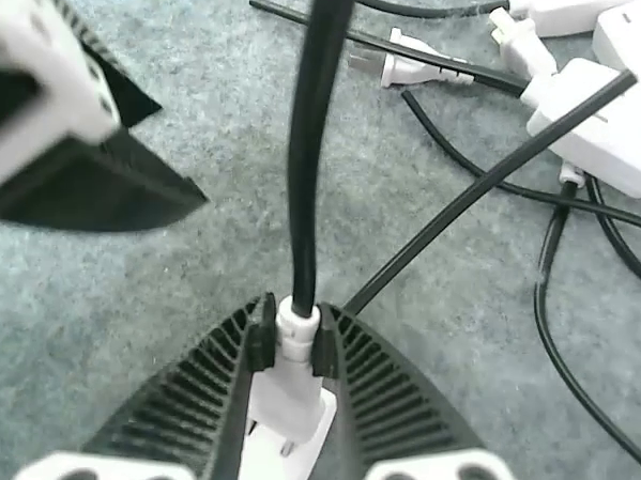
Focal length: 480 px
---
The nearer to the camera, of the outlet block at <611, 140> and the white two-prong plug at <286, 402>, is the white two-prong plug.
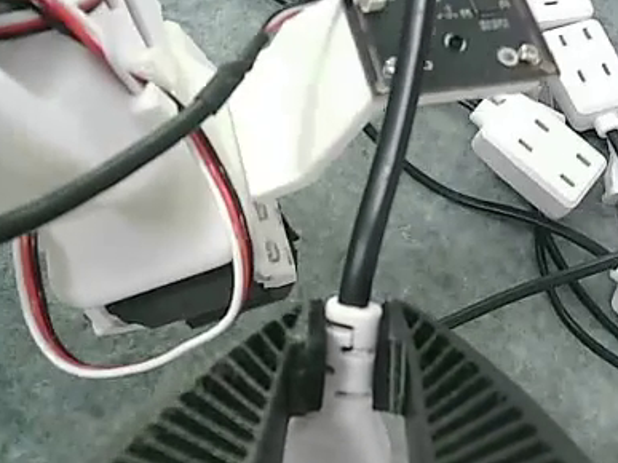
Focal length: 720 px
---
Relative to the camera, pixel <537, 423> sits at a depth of 94 millimetres.
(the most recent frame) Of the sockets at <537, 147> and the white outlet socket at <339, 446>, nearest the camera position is the white outlet socket.
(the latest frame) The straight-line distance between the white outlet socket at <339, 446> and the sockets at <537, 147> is 182 millimetres.
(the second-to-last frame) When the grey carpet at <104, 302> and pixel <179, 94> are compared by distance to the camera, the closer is the grey carpet at <104, 302>.
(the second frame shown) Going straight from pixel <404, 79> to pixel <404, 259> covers 171 millimetres.
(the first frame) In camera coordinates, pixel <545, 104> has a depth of 170 millimetres.
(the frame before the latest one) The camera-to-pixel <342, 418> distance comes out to 90 millimetres.
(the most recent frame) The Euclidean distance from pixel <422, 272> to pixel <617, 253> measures 79 millimetres.
